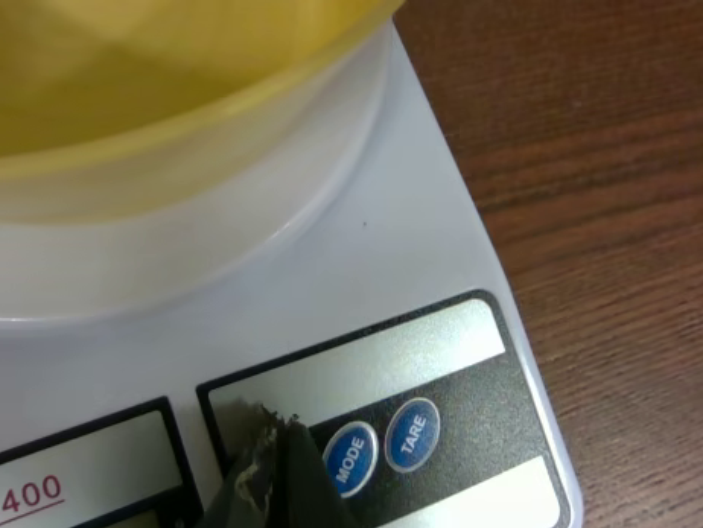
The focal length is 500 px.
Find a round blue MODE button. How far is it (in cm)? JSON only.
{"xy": [349, 451], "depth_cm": 10.1}
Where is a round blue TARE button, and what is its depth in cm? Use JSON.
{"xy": [411, 434], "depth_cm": 10.3}
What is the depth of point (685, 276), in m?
0.144
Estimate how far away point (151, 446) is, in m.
0.095
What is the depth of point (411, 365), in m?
0.105
